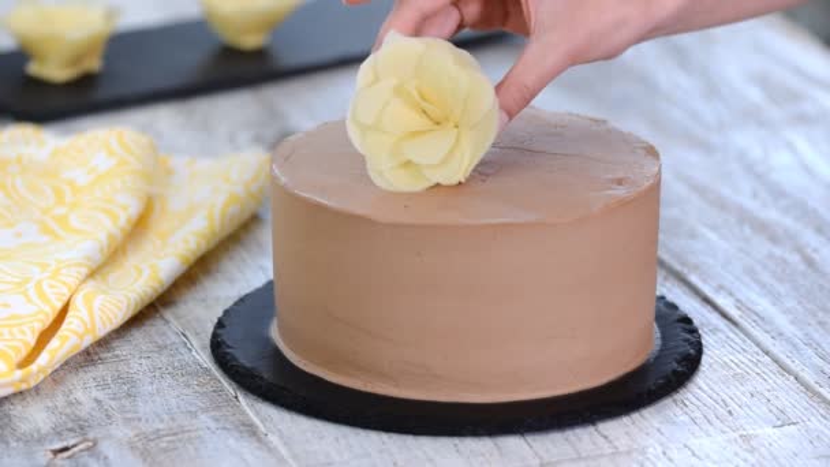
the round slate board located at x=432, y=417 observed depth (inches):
38.1
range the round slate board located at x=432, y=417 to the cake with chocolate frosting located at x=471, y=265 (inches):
2.9
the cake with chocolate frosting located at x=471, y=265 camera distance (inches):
37.4
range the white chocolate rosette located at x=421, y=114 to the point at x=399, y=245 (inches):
2.6
